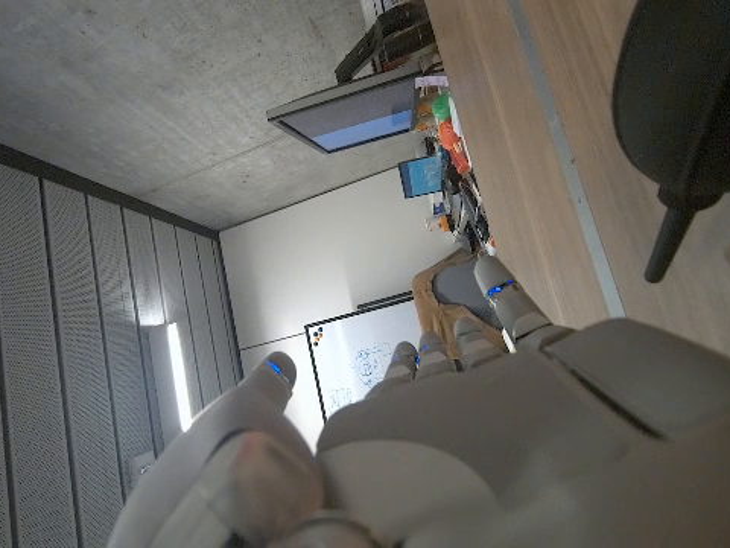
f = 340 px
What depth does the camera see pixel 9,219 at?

roughly 3.9 feet

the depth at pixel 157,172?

roughly 5.5 feet

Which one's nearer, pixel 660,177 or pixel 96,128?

pixel 660,177

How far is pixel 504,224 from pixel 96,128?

roughly 5.3 feet

